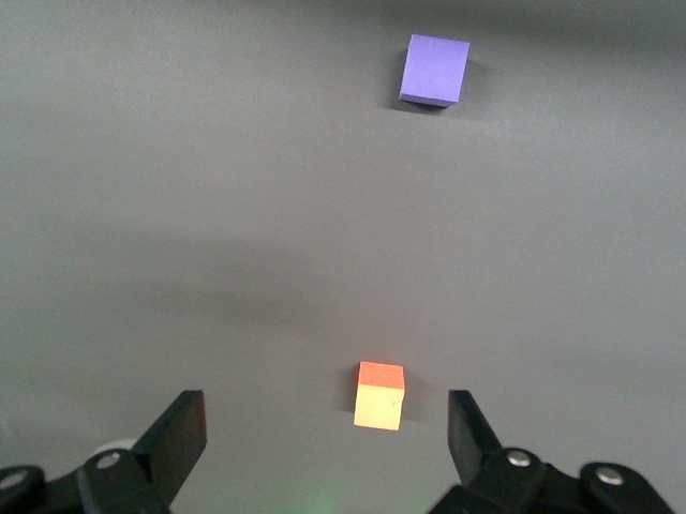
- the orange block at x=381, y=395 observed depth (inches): 21.1
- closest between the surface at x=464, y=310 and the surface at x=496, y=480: surface at x=496, y=480
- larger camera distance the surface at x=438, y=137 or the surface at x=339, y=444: surface at x=339, y=444
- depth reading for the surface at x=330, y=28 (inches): 19.1
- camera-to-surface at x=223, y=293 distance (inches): 22.9
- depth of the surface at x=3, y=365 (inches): 25.1
